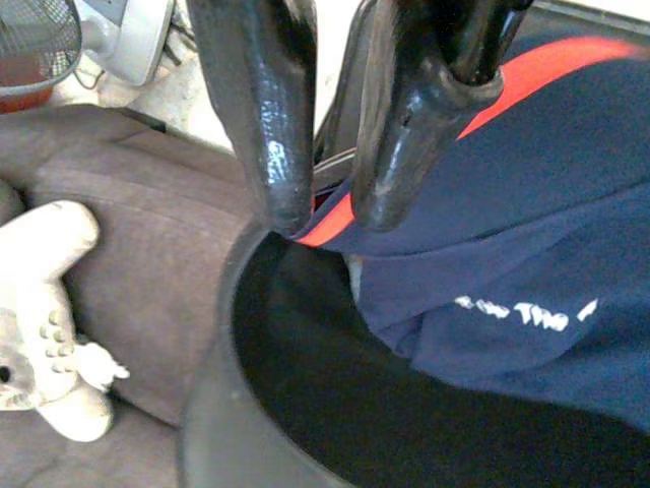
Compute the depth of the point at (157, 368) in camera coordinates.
Around 708 millimetres.
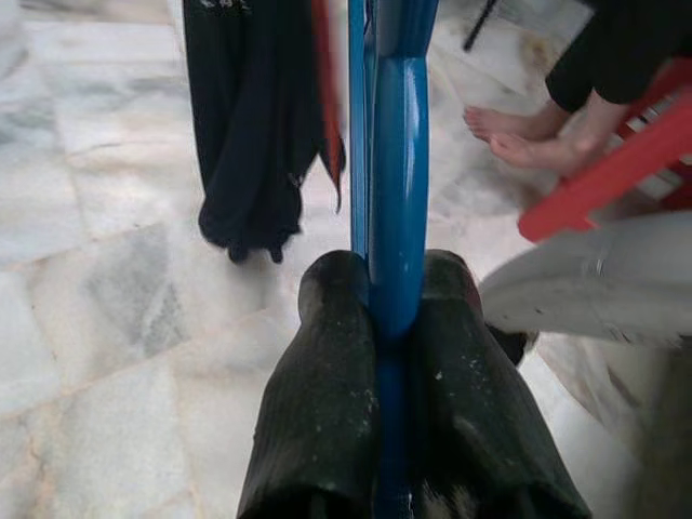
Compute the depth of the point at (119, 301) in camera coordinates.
Around 755 millimetres.
